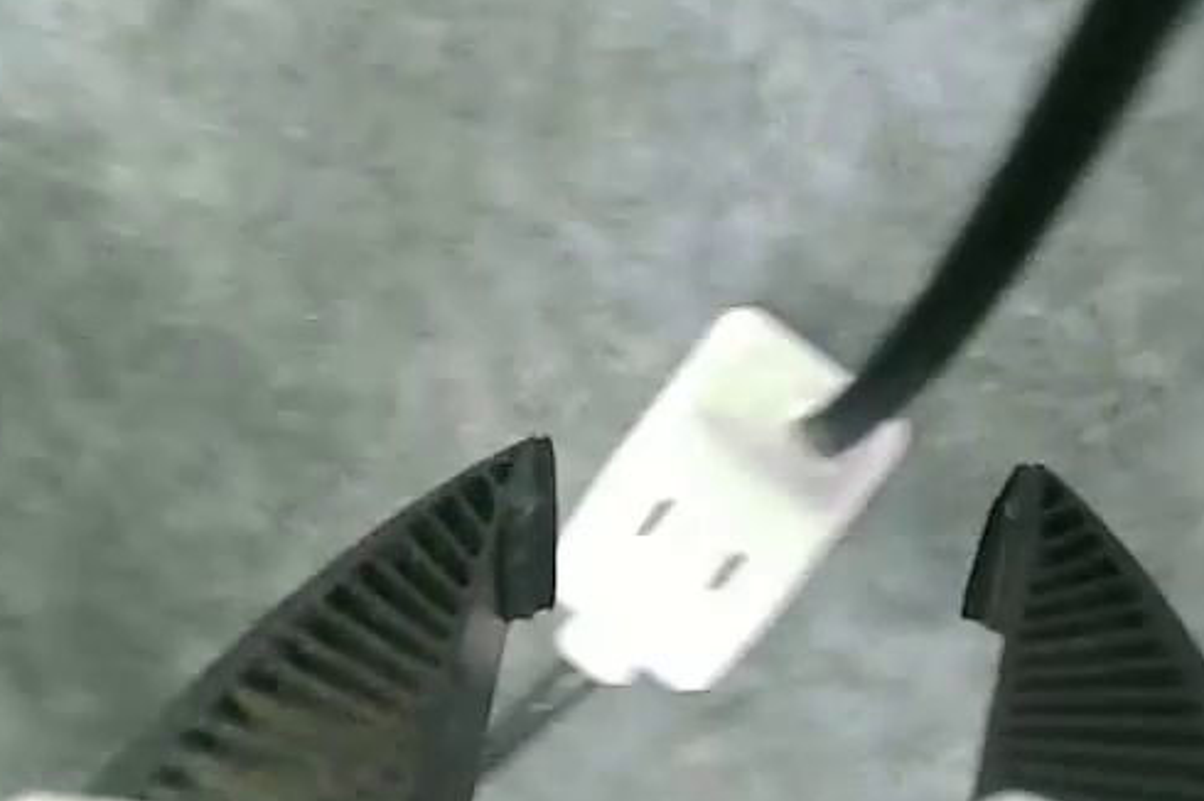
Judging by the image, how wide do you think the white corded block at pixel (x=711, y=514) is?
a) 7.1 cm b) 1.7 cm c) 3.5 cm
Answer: c
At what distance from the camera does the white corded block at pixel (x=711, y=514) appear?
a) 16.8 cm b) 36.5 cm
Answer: a
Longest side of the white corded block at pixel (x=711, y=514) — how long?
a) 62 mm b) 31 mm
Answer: a
